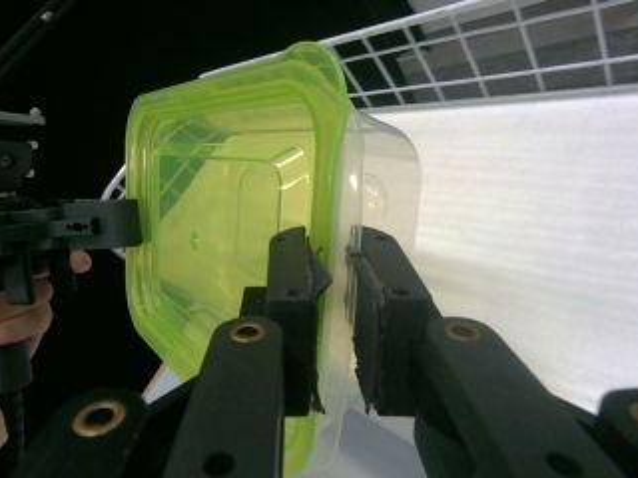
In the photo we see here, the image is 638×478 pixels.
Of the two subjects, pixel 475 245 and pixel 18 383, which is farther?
pixel 475 245

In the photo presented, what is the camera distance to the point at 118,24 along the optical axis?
0.913 metres

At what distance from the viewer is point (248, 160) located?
0.186 metres

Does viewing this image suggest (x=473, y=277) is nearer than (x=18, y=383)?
No

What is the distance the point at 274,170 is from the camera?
0.583 feet

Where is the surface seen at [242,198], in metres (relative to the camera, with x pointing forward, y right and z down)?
(0.188, -0.034, -0.018)

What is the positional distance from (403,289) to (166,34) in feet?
3.538

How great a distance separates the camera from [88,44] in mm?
897

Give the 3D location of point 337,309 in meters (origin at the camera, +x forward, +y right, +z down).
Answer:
(0.103, 0.004, 0.017)

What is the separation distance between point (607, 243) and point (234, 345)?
349 mm

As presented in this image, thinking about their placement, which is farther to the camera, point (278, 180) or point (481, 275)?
point (481, 275)

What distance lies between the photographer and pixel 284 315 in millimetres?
75

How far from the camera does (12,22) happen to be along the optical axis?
817 millimetres

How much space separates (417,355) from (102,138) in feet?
3.559

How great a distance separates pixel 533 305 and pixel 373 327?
0.303 metres

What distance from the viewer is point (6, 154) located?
0.250 meters

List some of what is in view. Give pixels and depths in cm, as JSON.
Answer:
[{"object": "lid", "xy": [230, 200], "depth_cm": 19.2}]

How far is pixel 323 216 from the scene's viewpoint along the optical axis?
0.339ft
